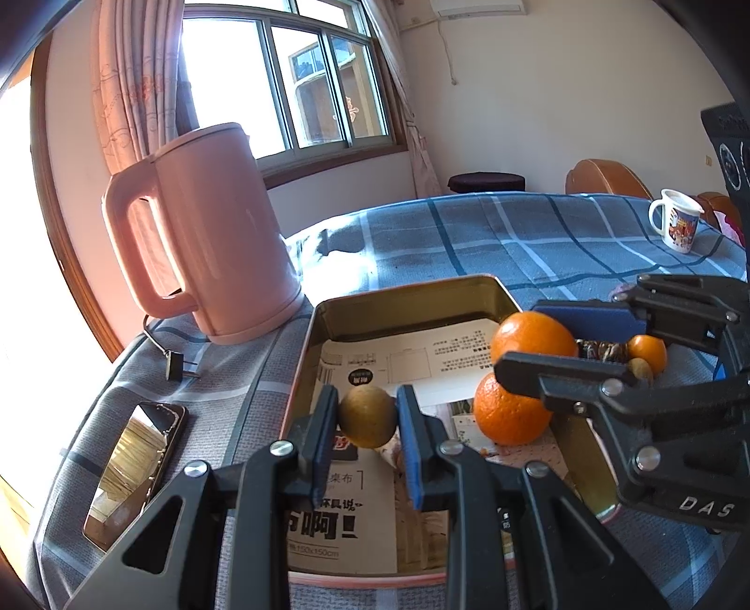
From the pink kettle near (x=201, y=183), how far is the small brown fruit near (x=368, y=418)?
252 mm
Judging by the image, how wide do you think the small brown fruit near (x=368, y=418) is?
25 mm
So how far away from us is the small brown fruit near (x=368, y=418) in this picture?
105 mm
